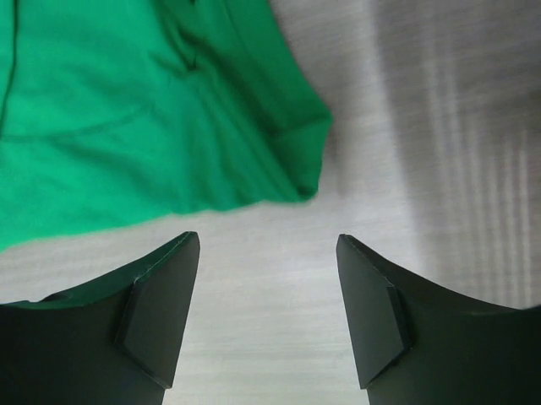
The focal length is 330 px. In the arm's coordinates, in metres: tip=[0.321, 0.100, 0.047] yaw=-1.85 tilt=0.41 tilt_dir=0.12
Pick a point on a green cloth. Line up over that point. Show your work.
Green cloth: at (147, 110)
Spot straight below the gripper: (277, 205)
Error right in the picture: about -0.065 m
Error up in the picture: about 0.049 m
Picture right, in the arm's axes = (cos(yaw), sin(yaw)) = (cos(-1.85), sin(-1.85)) = (-0.276, -0.961)
Picture up, in the arm's axes = (-sin(yaw), cos(yaw)) = (0.961, -0.276)
Move = error right * picture right + error up * picture up = -0.065 * (-0.276, -0.961) + 0.049 * (0.961, -0.276) = (0.065, 0.049) m
New position = tip + move = (0.321, 0.100) + (0.065, 0.049) = (0.386, 0.149) m
Length of the move = sqrt(0.065^2 + 0.049^2) = 0.081 m
Lined up before the move (within 0.02 m)? 0.081 >= 0.02, so no
